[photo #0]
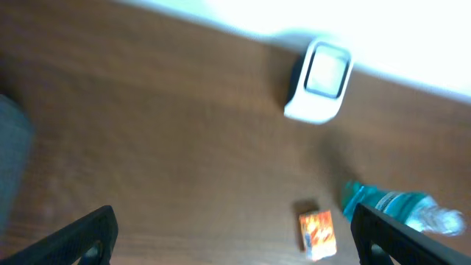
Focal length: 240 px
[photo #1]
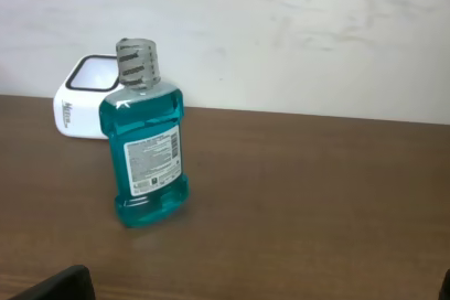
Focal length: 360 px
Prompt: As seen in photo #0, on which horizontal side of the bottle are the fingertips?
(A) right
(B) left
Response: B

